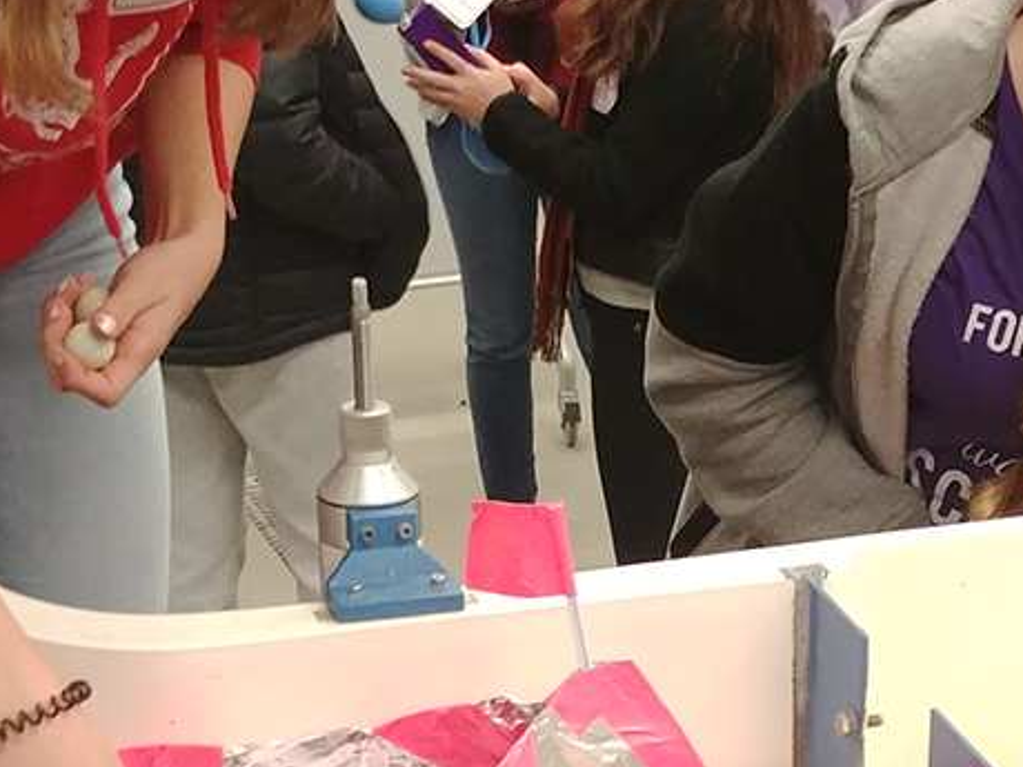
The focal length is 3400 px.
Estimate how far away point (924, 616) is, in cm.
183.4
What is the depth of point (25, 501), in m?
1.909
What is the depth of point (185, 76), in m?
1.980
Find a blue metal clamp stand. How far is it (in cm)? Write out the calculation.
Location: (374, 510)
Edge pixels: (356, 281), (390, 616)
Size in pixels = sqrt((390 - 356)^2 + (616 - 281)^2) = 337 px
Real size: about 17.4 cm
Distance = focal length * real size / size in pixels = 3400 * 17.4 / 337 = 175.5 cm
